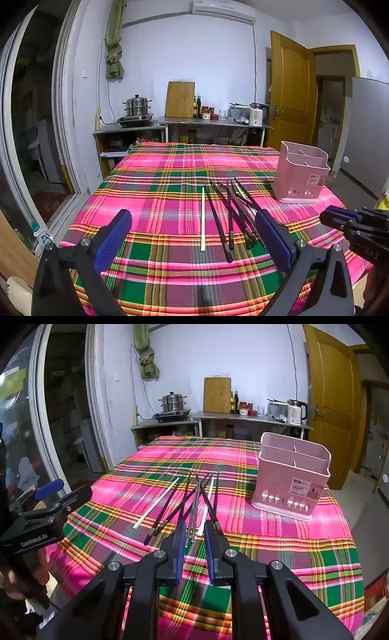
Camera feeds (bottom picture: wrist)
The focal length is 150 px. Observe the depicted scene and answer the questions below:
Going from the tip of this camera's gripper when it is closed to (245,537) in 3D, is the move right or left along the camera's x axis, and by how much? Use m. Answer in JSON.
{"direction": "right", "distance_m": 0.090}

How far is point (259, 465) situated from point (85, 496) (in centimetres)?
27.2

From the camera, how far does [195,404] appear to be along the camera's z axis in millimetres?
1607

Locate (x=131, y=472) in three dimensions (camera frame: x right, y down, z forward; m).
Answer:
(-0.209, -0.051, 0.480)

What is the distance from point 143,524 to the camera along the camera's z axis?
283 mm

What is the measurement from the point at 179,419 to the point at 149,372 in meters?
0.826

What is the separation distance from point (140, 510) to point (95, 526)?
0.118 m

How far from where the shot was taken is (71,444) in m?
2.401

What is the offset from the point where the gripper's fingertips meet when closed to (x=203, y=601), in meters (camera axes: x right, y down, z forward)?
(0.012, 0.113, 0.025)

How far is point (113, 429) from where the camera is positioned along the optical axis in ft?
4.016

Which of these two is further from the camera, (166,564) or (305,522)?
(305,522)

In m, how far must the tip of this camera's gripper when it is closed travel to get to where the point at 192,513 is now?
0.170

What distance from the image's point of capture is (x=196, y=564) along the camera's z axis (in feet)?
0.672

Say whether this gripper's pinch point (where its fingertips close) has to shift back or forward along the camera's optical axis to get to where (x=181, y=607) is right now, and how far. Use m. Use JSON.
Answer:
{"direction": "forward", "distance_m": 0.019}

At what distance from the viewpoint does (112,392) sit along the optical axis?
3.468 feet

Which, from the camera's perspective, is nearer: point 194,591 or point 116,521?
point 194,591

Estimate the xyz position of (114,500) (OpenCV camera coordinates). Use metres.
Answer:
(-0.205, 0.036, 0.353)

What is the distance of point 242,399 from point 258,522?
164.4 cm

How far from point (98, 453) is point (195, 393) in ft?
4.699

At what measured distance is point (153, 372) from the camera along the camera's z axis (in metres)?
1.392

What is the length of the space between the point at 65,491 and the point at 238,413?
1.840m

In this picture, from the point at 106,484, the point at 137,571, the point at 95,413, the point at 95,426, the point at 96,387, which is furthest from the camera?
the point at 95,426

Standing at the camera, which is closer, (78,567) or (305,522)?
(78,567)

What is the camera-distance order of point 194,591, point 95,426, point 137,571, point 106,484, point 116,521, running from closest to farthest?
1. point 137,571
2. point 194,591
3. point 116,521
4. point 106,484
5. point 95,426

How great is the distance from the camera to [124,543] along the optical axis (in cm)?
24.3

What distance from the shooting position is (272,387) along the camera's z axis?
4.076ft

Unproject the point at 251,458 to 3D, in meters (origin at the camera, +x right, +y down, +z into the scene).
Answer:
(0.202, -0.099, 0.487)
